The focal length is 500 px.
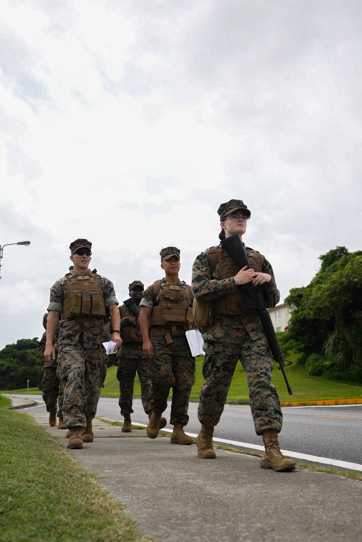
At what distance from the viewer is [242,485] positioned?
2.83 m

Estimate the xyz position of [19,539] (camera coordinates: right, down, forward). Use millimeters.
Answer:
(-498, 824, 1525)

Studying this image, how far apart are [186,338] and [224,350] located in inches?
76.6

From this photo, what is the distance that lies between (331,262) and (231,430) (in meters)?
34.4

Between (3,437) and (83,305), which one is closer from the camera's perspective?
(3,437)

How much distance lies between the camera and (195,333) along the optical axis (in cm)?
591

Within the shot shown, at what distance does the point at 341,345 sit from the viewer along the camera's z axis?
26391mm

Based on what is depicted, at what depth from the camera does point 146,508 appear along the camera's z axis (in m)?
2.25

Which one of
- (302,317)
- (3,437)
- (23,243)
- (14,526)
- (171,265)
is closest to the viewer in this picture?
(14,526)

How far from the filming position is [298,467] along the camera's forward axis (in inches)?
146

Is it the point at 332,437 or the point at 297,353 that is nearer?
the point at 332,437

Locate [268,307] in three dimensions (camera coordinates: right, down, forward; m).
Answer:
(0.77, 0.32, 4.32)

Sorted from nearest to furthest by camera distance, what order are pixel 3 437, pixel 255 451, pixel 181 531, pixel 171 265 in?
1. pixel 181 531
2. pixel 3 437
3. pixel 255 451
4. pixel 171 265

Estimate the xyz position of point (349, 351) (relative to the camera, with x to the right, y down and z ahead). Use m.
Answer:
(8.78, 4.23, 25.92)

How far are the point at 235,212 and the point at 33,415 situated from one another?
10275mm

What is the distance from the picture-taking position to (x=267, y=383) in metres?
3.88

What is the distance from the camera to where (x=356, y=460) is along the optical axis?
4652mm

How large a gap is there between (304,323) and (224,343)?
29414 millimetres

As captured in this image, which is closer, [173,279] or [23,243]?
[173,279]

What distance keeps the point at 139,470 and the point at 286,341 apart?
3232 centimetres

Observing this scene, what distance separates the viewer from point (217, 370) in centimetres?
418

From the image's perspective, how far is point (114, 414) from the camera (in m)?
13.7

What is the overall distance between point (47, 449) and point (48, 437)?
67.0 inches
